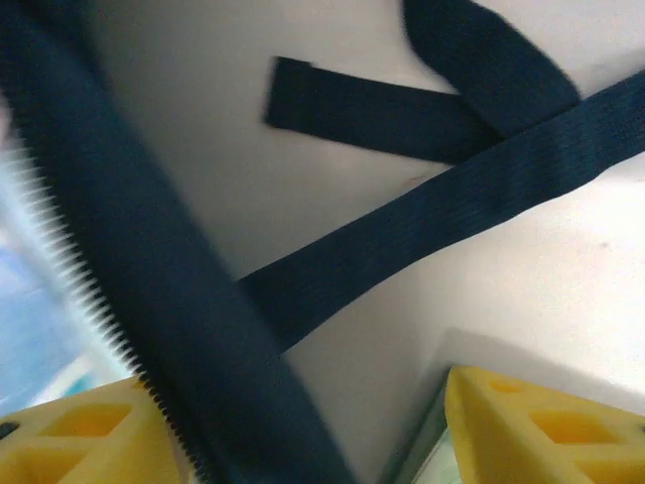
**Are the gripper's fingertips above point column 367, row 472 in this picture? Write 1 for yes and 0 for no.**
1.

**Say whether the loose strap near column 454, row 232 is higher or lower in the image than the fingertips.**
In the image, the loose strap near column 454, row 232 appears higher than the fingertips.

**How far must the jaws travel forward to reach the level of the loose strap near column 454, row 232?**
Around 6.4 cm forward.

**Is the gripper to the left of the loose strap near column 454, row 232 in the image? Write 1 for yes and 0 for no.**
1

